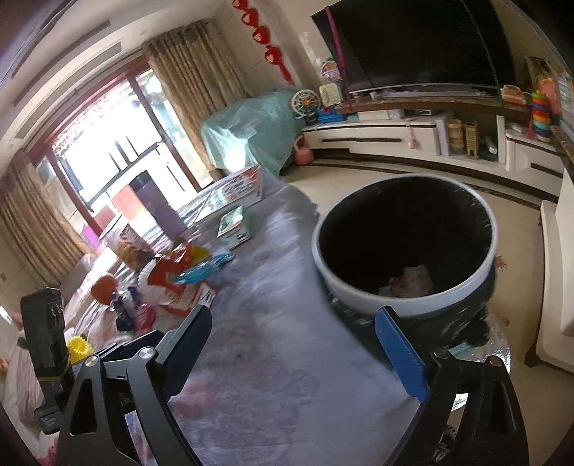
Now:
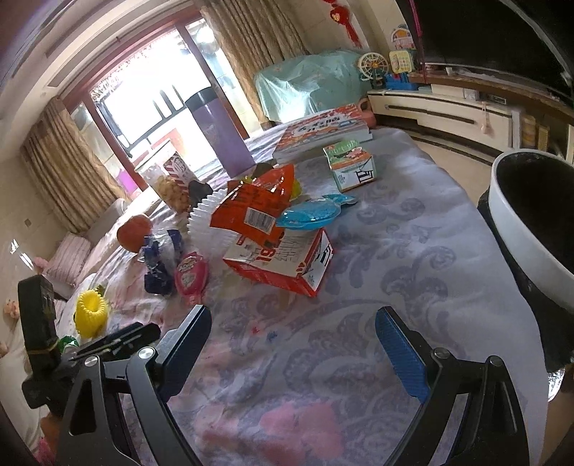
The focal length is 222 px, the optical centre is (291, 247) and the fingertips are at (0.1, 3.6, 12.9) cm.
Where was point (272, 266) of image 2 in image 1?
[182, 306]
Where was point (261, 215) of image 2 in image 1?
[173, 275]
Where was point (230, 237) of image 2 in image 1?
[162, 290]
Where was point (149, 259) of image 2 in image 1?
[118, 308]
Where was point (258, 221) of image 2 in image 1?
[172, 279]
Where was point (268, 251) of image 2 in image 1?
[179, 297]
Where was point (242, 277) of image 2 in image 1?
[172, 314]
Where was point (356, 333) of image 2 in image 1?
[220, 338]
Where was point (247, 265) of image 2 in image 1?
[173, 307]
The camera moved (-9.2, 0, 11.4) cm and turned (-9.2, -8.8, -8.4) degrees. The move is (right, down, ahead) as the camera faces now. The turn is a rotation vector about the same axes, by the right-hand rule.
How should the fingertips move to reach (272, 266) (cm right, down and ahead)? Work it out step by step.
Same point in image 1: (182, 306)
Lens distortion: too large to triangulate
Depth ≈ 15.5 cm
Right of the camera = (x − centre x) × depth / focal length = (272 − 291) × 15.5 / 222 = -1.3 cm
Down from the camera = (y − centre y) × depth / focal length = (266 − 247) × 15.5 / 222 = 1.3 cm
Offset = (right, down, depth) − fingertips = (-1.3, 1.3, 15.5) − (0.1, 3.6, 12.9) = (-1.4, -2.3, 2.6) cm
Would closing now pinch that exact spot? no
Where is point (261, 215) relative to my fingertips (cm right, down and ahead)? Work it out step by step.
Same point in image 1: (173, 275)
Lens distortion: too large to triangulate
Depth ≈ 17.2 cm
Right of the camera = (x − centre x) × depth / focal length = (261 − 291) × 17.2 / 222 = -2.3 cm
Down from the camera = (y − centre y) × depth / focal length = (215 − 247) × 17.2 / 222 = -2.5 cm
Offset = (right, down, depth) − fingertips = (-2.3, -2.5, 17.2) − (0.1, 3.6, 12.9) = (-2.4, -6.1, 4.3) cm
Would closing now pinch that exact spot? no
